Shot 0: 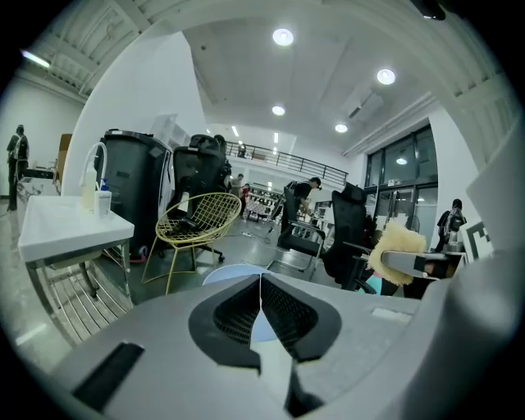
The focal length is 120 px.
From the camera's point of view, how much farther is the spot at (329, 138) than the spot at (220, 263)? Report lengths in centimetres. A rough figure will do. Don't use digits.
Three hundred seventy centimetres.
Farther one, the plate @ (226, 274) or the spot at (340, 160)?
The spot at (340, 160).
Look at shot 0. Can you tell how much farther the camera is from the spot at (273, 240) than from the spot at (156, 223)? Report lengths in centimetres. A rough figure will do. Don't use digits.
One hundred seventy-three centimetres.
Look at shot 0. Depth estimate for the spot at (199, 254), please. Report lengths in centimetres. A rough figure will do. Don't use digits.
One hundred twenty-nine centimetres.
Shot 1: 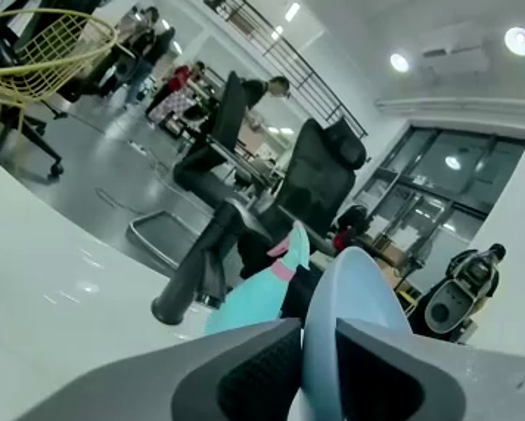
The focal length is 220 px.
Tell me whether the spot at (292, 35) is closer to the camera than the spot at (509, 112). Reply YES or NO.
NO.
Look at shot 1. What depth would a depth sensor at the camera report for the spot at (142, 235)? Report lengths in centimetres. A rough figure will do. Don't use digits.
One hundred seventeen centimetres.
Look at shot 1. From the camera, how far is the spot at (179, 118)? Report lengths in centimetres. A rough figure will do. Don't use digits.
Four hundred twelve centimetres.
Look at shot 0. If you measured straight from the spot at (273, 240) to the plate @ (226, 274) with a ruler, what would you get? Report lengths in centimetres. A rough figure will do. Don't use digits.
Two hundred forty-two centimetres.
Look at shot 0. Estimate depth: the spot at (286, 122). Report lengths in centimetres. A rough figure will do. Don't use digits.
Five hundred eight centimetres.
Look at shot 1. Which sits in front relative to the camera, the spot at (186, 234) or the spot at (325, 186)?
The spot at (325, 186).
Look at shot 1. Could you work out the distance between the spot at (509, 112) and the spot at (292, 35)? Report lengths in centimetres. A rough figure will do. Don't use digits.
Five hundred twenty-four centimetres.
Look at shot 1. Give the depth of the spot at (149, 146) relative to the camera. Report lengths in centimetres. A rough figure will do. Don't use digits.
Two hundred fifty-four centimetres.
